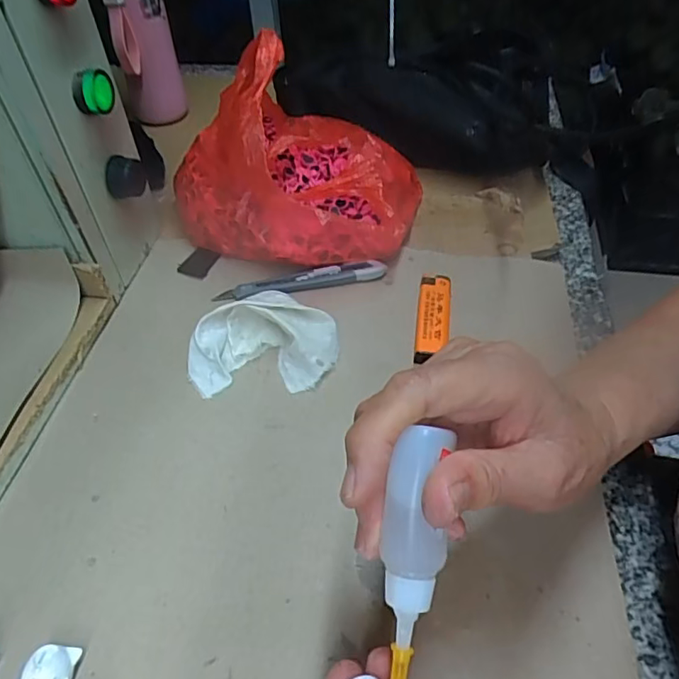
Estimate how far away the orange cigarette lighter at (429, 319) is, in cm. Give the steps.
Opposite edges: (430, 276), (422, 363)
Actual size ≈ 6.4 cm
Apparent size = √((430 - 422)² + (363 - 276)²) = 87 px
Focal length ≈ 550 px
Distance = focal length · actual size / apparent size = 550 · 6.4 / 87 = 40.5 cm
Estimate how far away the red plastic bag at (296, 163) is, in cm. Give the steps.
Opposite edges: (203, 129), (404, 243)
Actual size ≈ 18.6 cm
Apparent size = √((404 - 203)² + (243 - 129)²) = 231 px
Distance = focal length · actual size / apparent size = 550 · 18.6 / 231 = 44.3 cm
